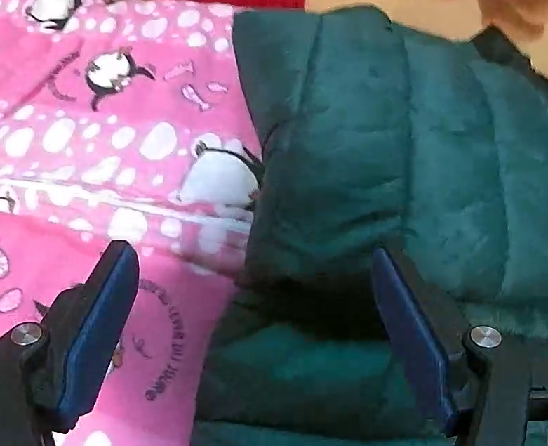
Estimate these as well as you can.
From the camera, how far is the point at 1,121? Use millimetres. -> 218 mm.
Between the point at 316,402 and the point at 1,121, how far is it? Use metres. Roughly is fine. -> 0.23 m.
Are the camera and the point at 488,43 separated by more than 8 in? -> Yep.
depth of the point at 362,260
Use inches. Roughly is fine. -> 6 in.
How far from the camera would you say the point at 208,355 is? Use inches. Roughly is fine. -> 6 in.
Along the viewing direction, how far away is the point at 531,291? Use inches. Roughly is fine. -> 6 in.
